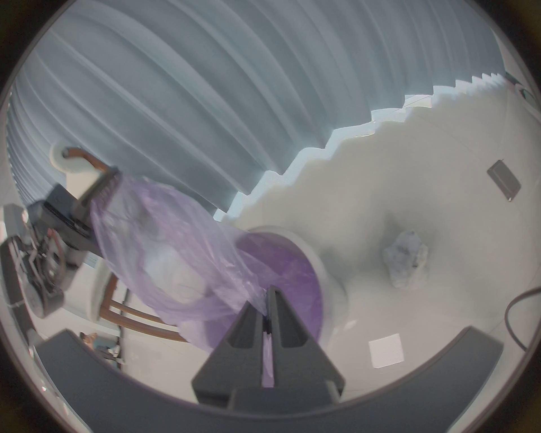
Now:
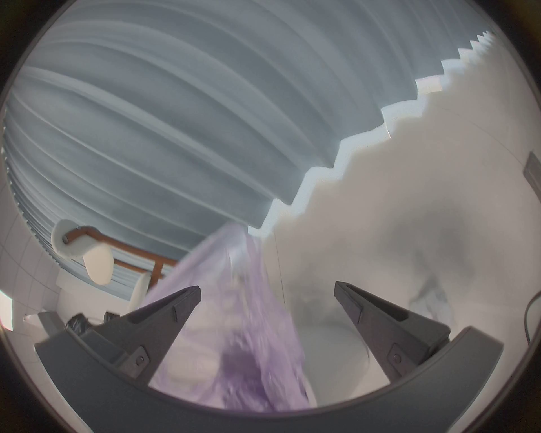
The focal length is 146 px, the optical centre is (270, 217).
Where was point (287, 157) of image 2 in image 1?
[287, 132]
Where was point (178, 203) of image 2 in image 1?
[178, 155]
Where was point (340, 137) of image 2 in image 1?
[334, 125]
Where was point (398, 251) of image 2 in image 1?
[372, 213]
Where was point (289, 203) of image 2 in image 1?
[281, 173]
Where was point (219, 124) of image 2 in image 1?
[240, 88]
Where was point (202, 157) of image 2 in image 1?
[214, 114]
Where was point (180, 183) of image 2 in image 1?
[188, 132]
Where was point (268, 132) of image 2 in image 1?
[277, 106]
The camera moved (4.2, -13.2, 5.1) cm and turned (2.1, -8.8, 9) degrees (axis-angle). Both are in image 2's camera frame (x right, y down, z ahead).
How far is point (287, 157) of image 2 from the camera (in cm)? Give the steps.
Match in image 1: (287, 132)
Lens distortion: too large to triangulate
Depth: about 51.5 cm
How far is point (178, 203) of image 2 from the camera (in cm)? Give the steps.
Match in image 1: (178, 155)
Lens distortion: too large to triangulate
Depth: about 56.2 cm
